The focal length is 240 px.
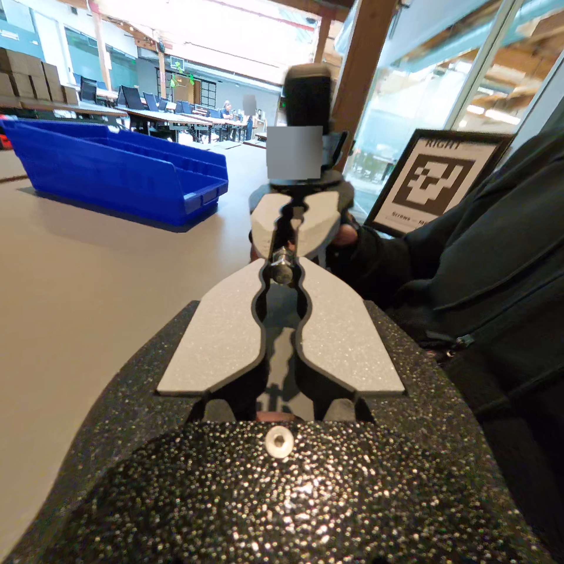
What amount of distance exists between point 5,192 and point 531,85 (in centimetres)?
513.9

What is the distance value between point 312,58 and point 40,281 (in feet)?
21.358

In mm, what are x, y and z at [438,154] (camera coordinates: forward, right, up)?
(652, 430, 351)

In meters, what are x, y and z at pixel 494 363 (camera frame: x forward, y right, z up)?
(0.171, 0.154, -0.059)

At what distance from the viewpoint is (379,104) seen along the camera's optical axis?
4.449 m

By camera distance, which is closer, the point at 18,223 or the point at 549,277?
the point at 549,277

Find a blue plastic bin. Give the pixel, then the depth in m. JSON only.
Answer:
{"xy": [122, 171], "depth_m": 0.365}

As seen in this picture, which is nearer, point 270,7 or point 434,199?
point 434,199

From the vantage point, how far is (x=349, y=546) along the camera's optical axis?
0.124ft

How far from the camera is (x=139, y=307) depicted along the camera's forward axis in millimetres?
240

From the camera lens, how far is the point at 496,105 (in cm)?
294.1

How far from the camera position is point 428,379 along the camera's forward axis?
6.7 centimetres

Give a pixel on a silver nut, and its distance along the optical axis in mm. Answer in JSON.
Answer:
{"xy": [281, 258], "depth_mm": 136}

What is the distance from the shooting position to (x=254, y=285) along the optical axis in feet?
0.344

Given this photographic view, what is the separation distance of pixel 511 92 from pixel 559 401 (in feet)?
15.757

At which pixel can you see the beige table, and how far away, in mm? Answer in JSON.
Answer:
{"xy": [91, 305], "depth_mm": 230}

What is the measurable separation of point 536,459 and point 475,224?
0.221m

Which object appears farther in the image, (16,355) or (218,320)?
(16,355)

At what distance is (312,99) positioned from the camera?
19.7cm

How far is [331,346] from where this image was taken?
77 mm

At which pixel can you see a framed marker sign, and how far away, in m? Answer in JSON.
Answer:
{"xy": [433, 183], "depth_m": 0.652}
